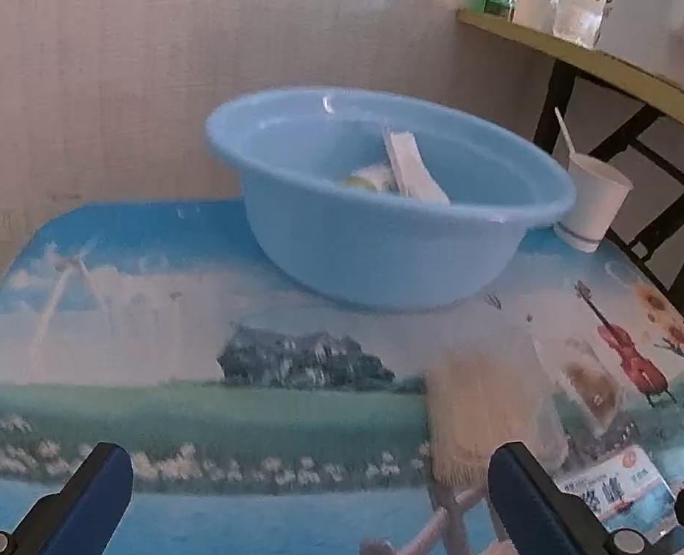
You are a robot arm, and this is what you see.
I'd like the distance from the camera to the spot at pixel x=416, y=235.
Answer: 22.1 cm
Compare the depth of the spot at pixel x=153, y=7 and the spot at pixel x=58, y=361; which is closer to the camera?
Answer: the spot at pixel x=58, y=361
Next, the distance between the spot at pixel x=153, y=7 and the spot at pixel x=203, y=508.
Answer: 69.9 cm
is the spot at pixel x=625, y=124 closer than 40 cm to the camera
Answer: no
How far off is the spot at pixel x=447, y=293 from whoever took this picture?
Answer: 27.3 cm
The spot at pixel x=203, y=508 or the spot at pixel x=164, y=119: which one is nearer the camera?
Answer: the spot at pixel x=203, y=508
